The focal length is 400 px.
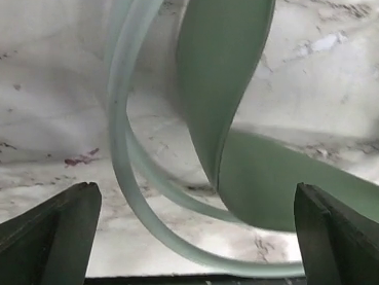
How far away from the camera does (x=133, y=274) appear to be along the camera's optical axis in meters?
0.22

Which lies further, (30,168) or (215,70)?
(30,168)

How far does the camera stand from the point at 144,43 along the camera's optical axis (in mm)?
143

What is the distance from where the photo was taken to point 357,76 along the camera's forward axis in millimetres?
189

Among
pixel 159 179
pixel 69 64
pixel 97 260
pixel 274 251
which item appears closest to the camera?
pixel 69 64

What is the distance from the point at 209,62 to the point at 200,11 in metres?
0.02

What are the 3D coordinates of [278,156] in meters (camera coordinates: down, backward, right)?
(0.006, -0.180, 0.041)

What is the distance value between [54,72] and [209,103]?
0.06 metres

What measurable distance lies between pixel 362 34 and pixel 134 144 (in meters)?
0.11

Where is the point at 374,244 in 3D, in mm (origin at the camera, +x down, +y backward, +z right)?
(21, -82, 39)

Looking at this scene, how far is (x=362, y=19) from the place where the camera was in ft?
0.55

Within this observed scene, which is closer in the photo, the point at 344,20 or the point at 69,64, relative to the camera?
the point at 69,64

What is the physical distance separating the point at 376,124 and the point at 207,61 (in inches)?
5.42

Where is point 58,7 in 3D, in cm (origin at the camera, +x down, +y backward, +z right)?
(-4.2, -12.6, -4.1)

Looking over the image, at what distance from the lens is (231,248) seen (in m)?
0.24

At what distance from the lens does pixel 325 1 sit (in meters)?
0.16

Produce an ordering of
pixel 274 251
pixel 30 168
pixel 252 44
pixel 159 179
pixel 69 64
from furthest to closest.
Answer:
pixel 274 251
pixel 159 179
pixel 30 168
pixel 69 64
pixel 252 44

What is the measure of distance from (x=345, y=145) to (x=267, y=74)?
0.08 m

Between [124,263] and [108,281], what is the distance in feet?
0.05

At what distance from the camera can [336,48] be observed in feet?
0.57

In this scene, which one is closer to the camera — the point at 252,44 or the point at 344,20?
the point at 252,44

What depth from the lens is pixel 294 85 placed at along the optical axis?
0.585ft

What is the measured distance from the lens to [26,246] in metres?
0.09
